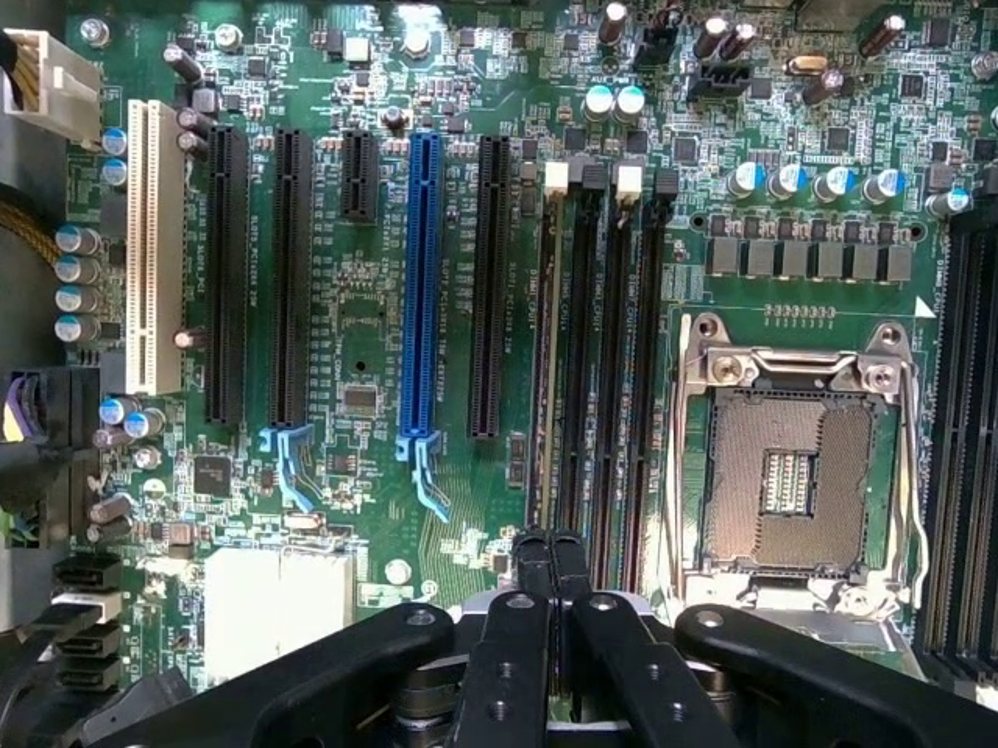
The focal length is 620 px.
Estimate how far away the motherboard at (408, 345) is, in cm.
19.3
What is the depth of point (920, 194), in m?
0.184
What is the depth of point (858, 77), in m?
0.182
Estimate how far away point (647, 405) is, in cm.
18.7
